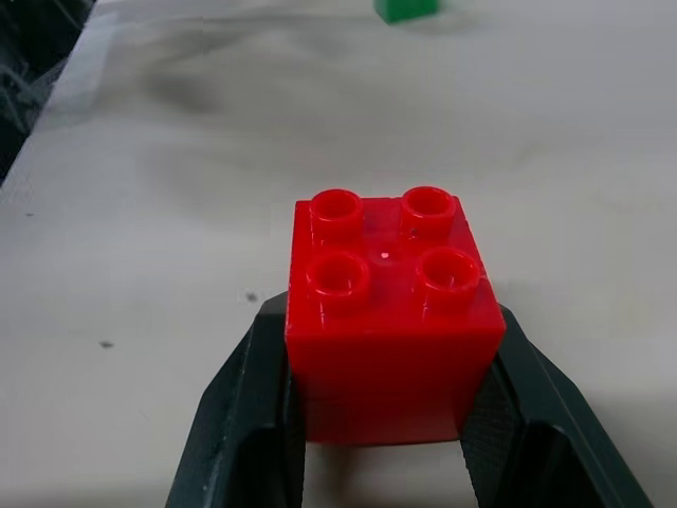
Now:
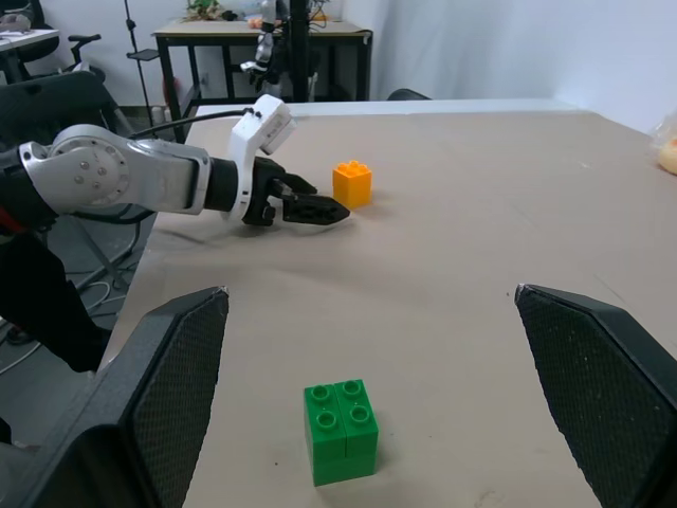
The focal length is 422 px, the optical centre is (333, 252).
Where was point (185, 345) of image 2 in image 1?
on the gripper
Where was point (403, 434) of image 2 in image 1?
[413, 125]
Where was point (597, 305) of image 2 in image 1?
on the gripper
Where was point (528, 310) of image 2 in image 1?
on the gripper
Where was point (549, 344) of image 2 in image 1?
on the gripper
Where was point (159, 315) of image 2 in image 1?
on the gripper
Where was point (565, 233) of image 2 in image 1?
out of view
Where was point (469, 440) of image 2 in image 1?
[502, 117]
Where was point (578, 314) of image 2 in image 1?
on the gripper
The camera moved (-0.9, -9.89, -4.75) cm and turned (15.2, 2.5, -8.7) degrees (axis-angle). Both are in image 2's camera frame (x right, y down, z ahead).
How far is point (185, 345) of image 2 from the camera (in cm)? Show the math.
Match in image 1: it moves with the camera, so can't triangulate
Depth ~ 7.5 cm
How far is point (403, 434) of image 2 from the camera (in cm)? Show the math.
Match in image 1: (413, 125)
Lens distortion: small
Corrected for the turn = (413, 125) rotated by (-15.2, -2.5, 8.7) degrees = (400, 252)
Disparity in y = 252 - 434 = -182 px
Pixels from centre = 252 - 252 = 0 px
Depth = (focal length * move down - pixels from centre * move ahead) / disparity = (422 * (-9.89) - 0 * (-4.75)) / (-182) = (-4173.58 - 0) / (-182) = -4173.58 / (-182) = 22.9 cm
